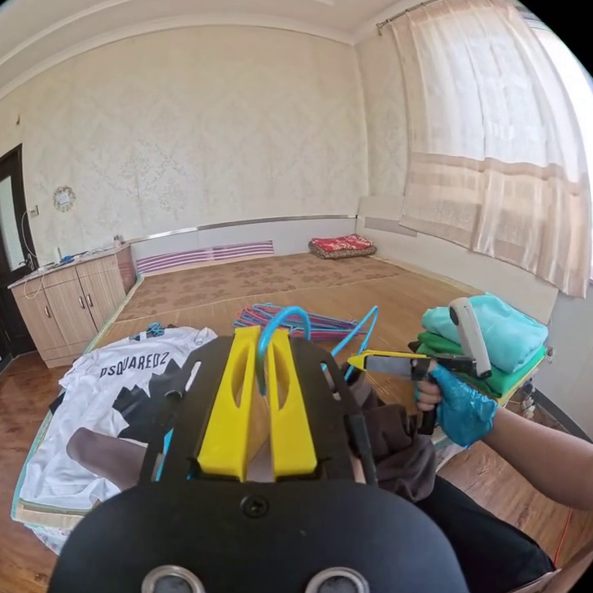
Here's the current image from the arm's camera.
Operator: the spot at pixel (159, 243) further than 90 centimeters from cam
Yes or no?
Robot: yes
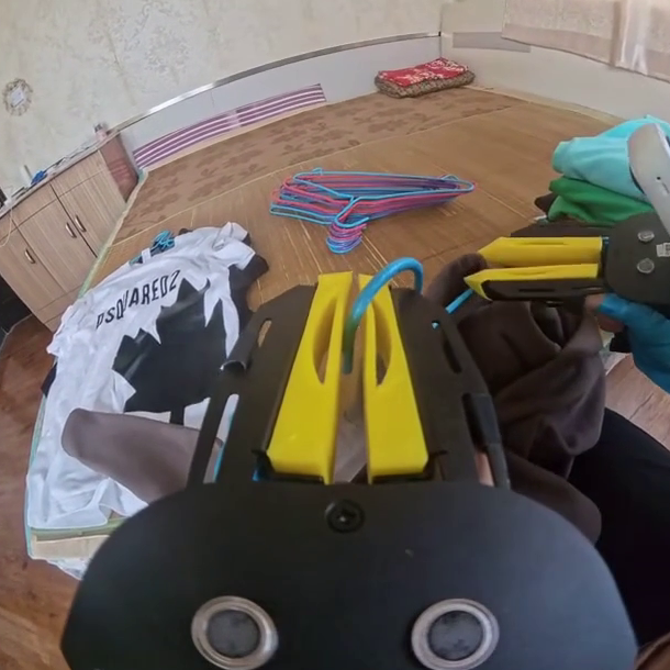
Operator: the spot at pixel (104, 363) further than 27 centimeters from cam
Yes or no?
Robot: yes
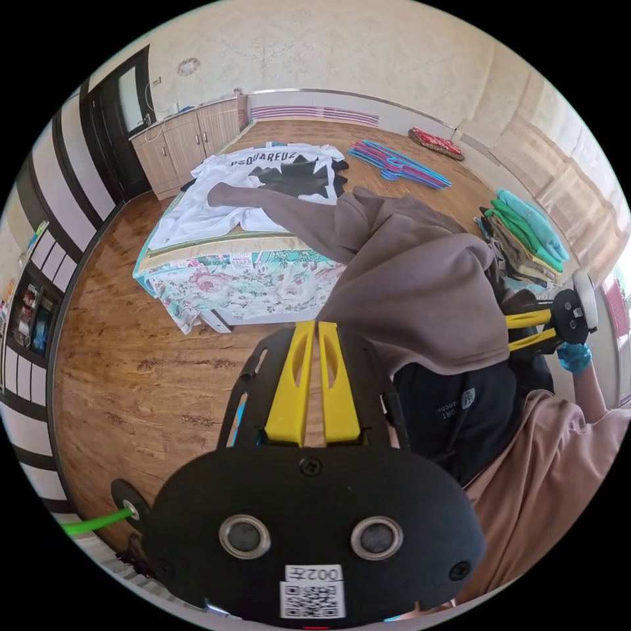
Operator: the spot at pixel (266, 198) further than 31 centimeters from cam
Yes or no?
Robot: yes
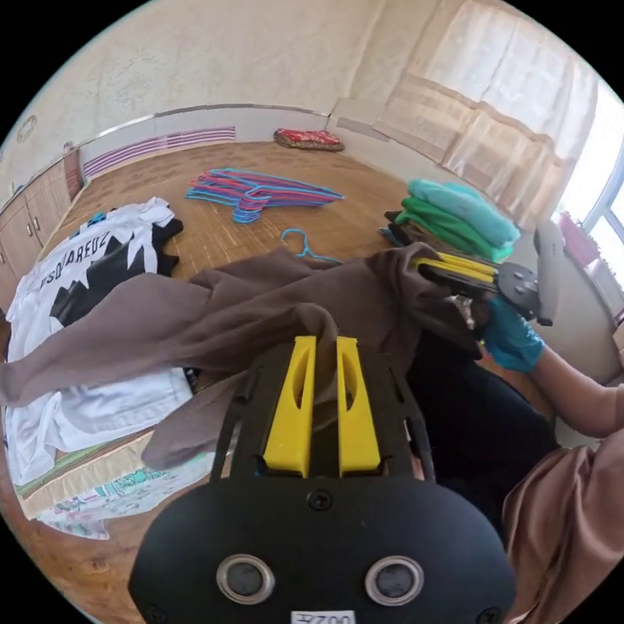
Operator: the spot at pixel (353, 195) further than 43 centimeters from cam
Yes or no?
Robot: yes
